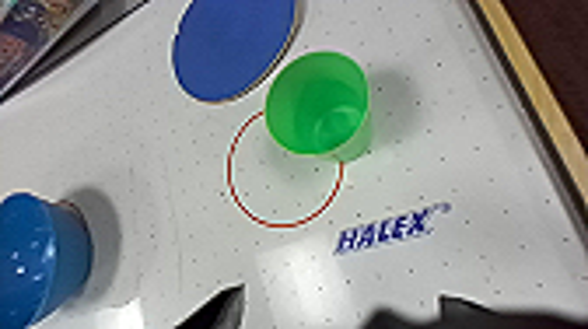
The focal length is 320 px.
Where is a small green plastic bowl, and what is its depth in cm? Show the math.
Location: (316, 99)
Edge pixels: (318, 54), (318, 155)
Apparent size = 155 - 54 = 101 px
Physical size ≈ 8.2 cm
Distance from the camera = focal length × physical size / apparent size = 320 × 8.2 / 101 = 26.0 cm
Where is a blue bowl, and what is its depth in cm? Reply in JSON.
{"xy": [57, 253], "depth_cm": 31.2}
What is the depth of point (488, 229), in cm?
20.8
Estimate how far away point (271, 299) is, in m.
0.266
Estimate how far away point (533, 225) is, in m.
0.198
